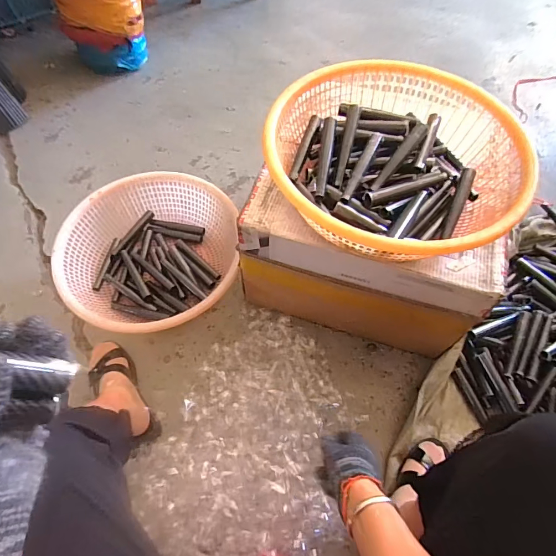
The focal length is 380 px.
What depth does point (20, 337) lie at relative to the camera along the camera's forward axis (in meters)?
0.248

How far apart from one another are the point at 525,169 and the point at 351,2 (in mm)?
1251

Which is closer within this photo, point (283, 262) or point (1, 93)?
point (283, 262)

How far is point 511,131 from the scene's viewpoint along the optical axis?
1.947 ft

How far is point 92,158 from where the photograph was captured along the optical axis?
1105mm

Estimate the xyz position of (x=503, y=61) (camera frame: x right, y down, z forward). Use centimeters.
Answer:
(79.8, -76.7, 133.2)

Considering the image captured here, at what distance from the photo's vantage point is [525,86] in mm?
1241

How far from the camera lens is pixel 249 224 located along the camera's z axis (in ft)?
2.121

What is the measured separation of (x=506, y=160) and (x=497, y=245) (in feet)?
0.447

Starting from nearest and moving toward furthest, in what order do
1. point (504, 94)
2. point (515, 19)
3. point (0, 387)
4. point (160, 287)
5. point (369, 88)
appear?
point (0, 387), point (369, 88), point (160, 287), point (504, 94), point (515, 19)

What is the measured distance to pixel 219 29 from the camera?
1422mm

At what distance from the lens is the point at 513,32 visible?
4.587ft

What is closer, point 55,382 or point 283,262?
point 55,382

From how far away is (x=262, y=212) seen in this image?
65.8 centimetres

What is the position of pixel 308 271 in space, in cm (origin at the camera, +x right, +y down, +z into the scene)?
(5.7, -1.2, 70.1)

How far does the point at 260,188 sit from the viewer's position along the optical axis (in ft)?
2.244

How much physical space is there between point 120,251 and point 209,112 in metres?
0.586

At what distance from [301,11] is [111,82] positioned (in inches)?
31.82

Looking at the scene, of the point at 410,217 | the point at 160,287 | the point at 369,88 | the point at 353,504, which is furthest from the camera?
the point at 160,287

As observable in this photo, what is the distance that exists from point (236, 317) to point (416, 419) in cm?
44.3

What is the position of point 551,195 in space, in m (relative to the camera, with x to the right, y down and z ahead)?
(0.774, -0.233, 1.065)

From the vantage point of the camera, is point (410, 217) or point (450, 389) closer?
point (410, 217)

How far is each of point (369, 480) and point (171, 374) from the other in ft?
1.668
